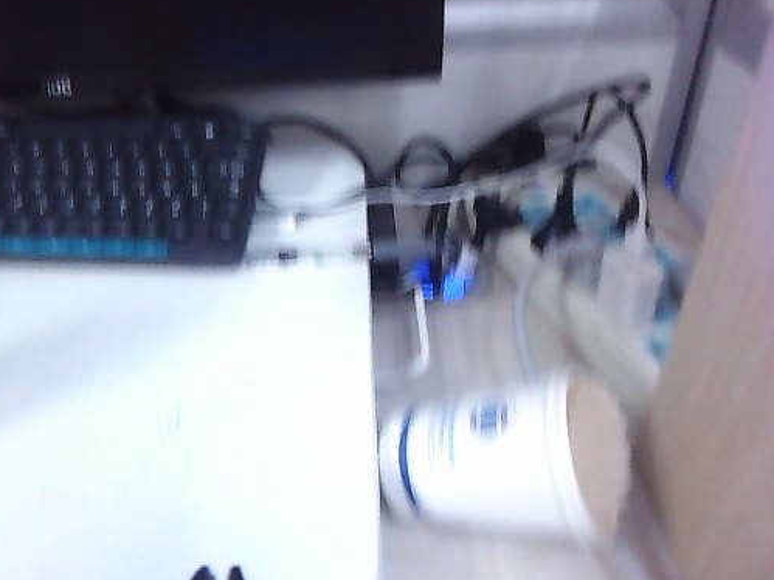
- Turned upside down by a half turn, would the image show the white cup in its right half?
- No
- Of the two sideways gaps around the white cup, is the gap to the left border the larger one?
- Yes
